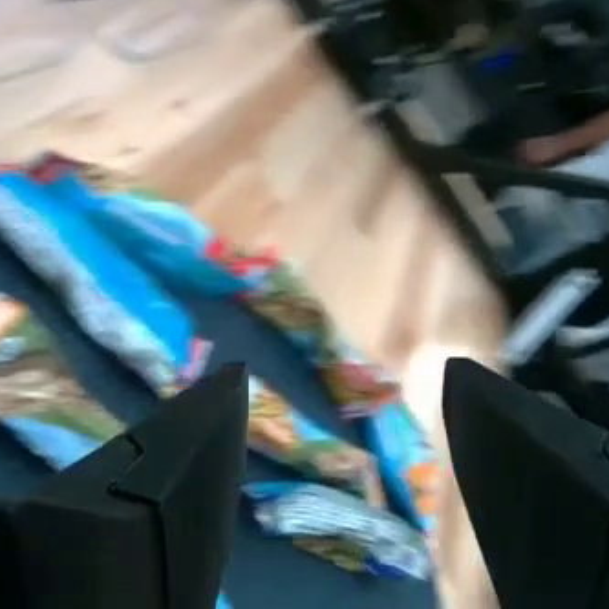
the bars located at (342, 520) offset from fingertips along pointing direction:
15.2cm
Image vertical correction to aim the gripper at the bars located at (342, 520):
down
